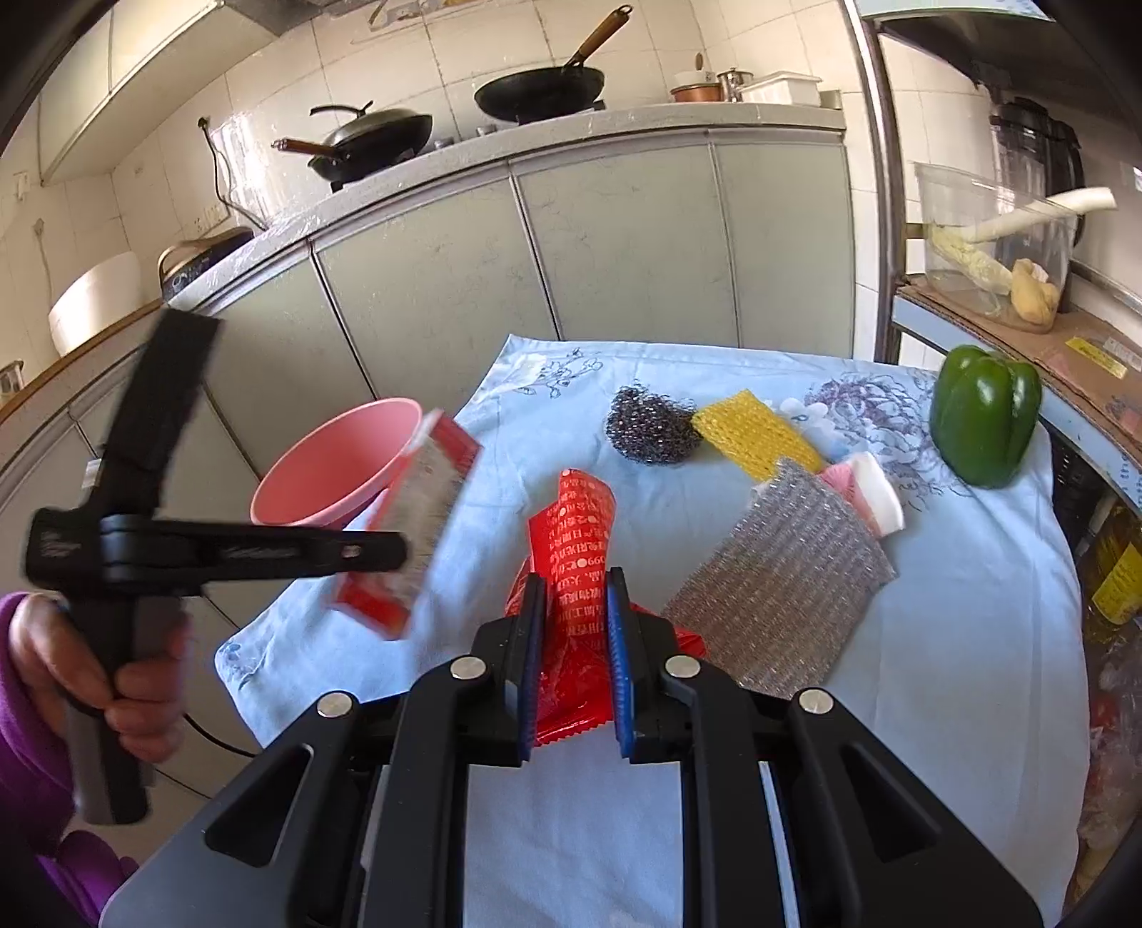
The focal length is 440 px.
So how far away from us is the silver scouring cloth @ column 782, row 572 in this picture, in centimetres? 17.9 cm.
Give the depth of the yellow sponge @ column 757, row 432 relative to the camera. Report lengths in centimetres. 26.5 cm.
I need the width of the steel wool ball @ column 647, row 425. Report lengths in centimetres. 6.6 cm.
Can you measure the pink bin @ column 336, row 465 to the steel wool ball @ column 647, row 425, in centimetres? 42.3 cm.
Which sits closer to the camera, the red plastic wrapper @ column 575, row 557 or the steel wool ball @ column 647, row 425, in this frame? The red plastic wrapper.
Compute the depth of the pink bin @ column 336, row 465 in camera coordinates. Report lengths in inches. 20.0 in.
